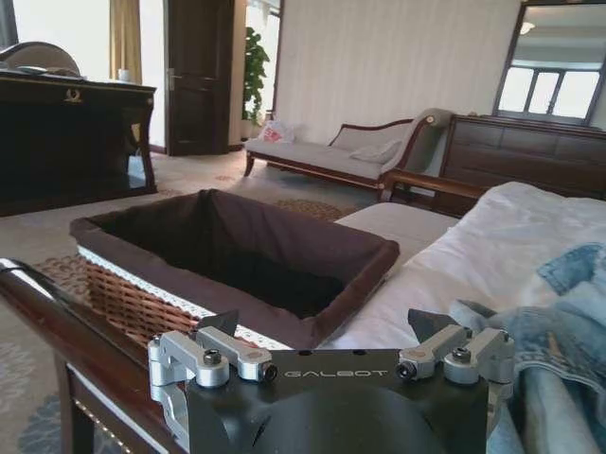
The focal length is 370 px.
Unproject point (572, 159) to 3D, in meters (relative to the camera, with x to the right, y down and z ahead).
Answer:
(1.840, -0.499, 2.542)

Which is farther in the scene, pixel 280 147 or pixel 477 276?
pixel 280 147

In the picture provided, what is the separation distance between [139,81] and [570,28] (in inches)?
162.82

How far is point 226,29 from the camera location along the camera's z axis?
4337 mm

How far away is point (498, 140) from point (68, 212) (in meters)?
3.040

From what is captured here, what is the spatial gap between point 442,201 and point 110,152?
2625 millimetres

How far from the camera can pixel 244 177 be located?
12.362ft

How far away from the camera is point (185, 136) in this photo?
4398 millimetres

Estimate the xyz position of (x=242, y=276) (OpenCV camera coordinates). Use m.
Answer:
(-0.121, 0.088, 0.732)

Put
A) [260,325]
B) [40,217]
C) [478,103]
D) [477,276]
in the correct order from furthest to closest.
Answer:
[478,103] > [40,217] > [477,276] > [260,325]

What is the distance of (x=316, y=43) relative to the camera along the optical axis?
12.548 feet

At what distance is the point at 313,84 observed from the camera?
3.952 meters

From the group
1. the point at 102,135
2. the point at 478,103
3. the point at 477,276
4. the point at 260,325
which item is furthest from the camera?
the point at 478,103

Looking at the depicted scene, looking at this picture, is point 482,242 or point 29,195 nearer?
point 482,242

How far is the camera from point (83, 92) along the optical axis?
7.464 ft

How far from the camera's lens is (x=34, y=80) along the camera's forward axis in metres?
2.051

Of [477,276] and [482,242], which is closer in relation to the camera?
[477,276]

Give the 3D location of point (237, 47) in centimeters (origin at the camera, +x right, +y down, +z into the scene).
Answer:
(-83.3, -227.7, 458.2)

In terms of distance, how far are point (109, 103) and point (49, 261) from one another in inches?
46.71

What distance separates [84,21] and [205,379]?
16.108 ft

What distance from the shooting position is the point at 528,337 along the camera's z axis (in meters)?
0.277

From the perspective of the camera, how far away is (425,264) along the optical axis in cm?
62.4

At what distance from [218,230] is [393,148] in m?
2.512
